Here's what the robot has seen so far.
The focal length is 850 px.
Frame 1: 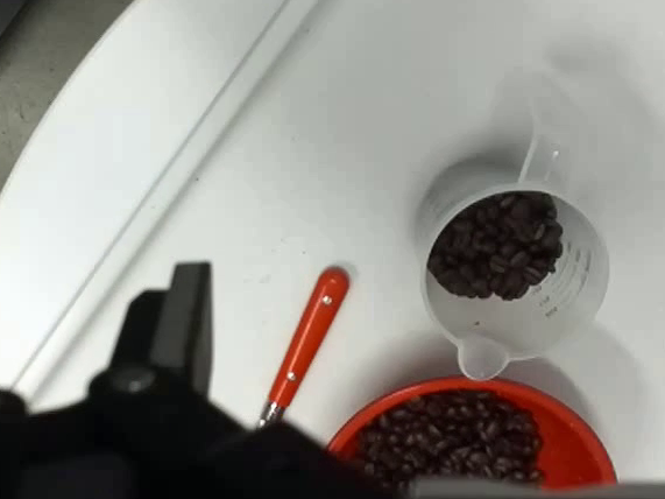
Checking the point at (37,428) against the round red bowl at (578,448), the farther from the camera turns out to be the round red bowl at (578,448).
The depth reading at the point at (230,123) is 44.3 centimeters.
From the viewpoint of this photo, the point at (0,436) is 10.3 centimeters away.
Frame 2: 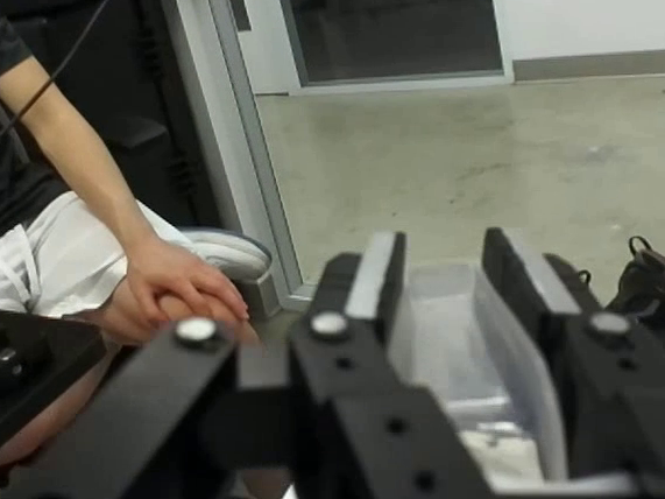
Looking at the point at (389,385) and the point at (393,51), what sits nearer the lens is the point at (389,385).
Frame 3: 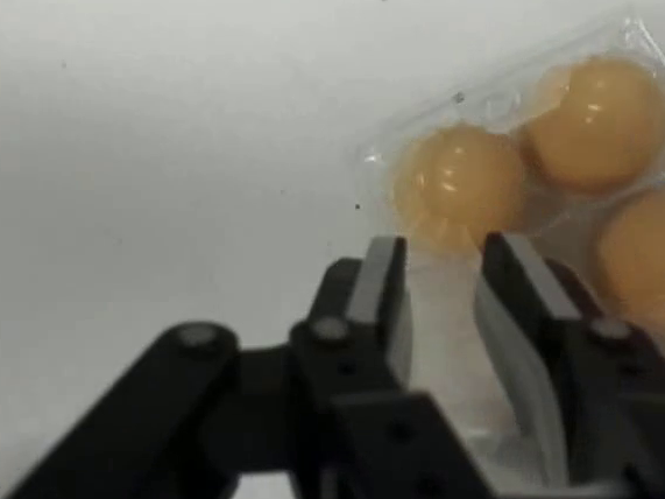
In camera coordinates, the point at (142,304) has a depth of 32.6 centimeters.
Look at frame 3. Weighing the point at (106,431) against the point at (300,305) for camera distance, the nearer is the point at (106,431).
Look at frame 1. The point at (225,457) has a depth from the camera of 9.5 centimeters.
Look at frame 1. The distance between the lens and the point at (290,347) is 48.9 centimeters.
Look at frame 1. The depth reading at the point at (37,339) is 49.0 centimeters.
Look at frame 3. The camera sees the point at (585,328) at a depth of 13.2 centimeters.
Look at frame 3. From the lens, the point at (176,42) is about 33.6 centimeters away.
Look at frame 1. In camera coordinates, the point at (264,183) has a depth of 45.9 centimeters.
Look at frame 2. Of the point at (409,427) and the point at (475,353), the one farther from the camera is the point at (475,353).
